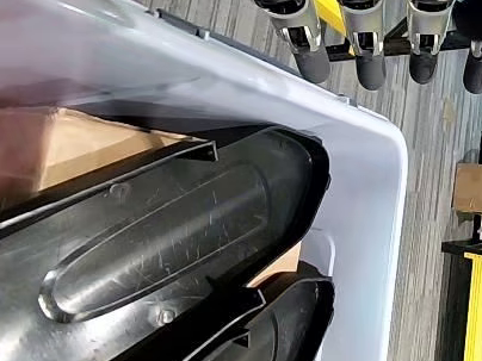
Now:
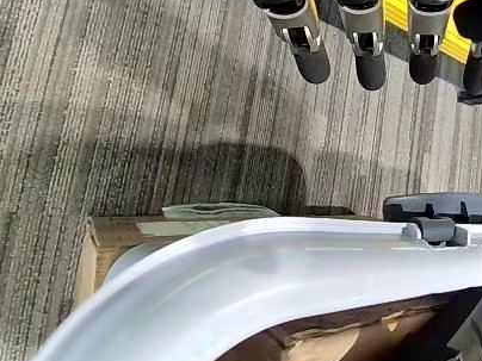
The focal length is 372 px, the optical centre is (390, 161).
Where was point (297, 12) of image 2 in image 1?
on the gripper
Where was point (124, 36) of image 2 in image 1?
out of view
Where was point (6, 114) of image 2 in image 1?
out of view
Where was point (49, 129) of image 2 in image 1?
out of view
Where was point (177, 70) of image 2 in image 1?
out of view
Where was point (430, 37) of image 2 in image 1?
on the gripper
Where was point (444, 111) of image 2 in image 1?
hidden
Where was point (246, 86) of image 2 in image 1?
out of view
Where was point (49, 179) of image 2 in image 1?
out of view
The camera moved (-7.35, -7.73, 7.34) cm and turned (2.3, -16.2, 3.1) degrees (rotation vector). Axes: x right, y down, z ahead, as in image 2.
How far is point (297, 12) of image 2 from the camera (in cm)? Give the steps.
Same point in image 1: it moves with the camera, so can't triangulate
Estimated depth: about 13.2 cm
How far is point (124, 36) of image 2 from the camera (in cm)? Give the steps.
Same point in image 1: out of view, so can't triangulate
Estimated depth: about 41.4 cm
